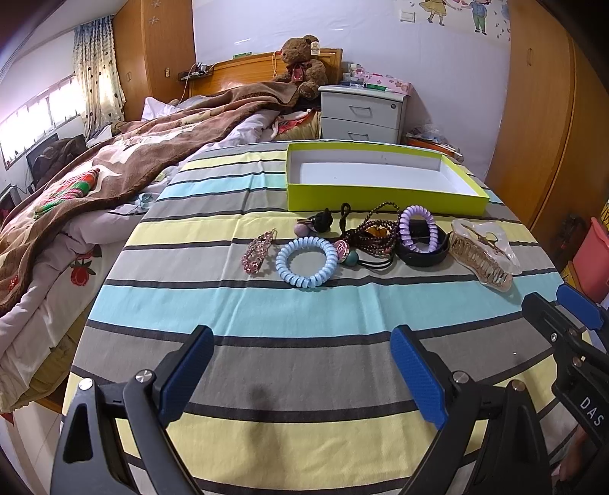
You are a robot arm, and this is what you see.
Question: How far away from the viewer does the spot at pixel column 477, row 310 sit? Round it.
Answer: 16 cm.

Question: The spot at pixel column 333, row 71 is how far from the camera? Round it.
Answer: 107 cm.

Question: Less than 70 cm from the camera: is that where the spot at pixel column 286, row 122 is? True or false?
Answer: False.

